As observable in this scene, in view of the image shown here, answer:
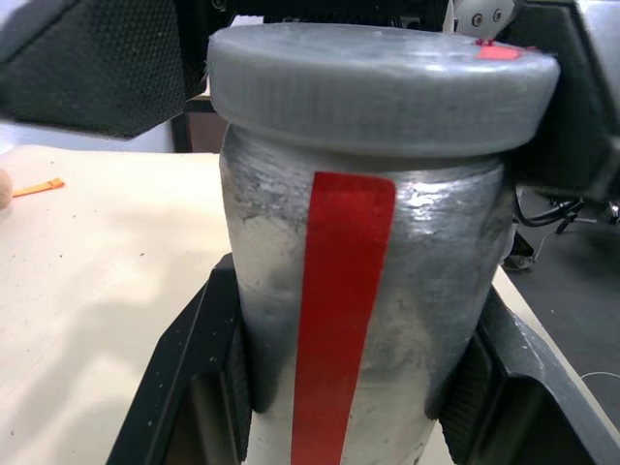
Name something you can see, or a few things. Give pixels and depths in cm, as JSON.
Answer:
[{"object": "jar", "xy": [387, 320], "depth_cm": 5.6}]

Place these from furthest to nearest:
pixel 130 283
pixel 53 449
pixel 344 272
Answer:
pixel 130 283 → pixel 53 449 → pixel 344 272

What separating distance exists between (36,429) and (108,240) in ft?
0.642

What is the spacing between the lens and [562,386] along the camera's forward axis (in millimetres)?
57

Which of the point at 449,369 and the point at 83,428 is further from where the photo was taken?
the point at 83,428

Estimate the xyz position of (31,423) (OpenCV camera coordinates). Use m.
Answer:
(-0.156, 0.107, 0.211)

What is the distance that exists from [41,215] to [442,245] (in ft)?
1.533

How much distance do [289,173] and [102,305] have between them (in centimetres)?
29.6

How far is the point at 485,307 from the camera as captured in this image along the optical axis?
0.223 feet

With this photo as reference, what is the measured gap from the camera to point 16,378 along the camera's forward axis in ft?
0.777

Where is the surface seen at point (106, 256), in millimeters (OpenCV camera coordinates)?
(-187, 20, 348)

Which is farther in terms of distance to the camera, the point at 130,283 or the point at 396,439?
the point at 130,283

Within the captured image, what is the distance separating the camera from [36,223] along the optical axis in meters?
0.392

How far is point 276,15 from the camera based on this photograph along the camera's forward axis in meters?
0.084

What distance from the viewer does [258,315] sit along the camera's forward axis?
0.202 ft

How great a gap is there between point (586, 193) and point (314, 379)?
0.156 feet

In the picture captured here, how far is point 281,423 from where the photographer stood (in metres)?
0.070

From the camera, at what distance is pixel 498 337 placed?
0.062 metres
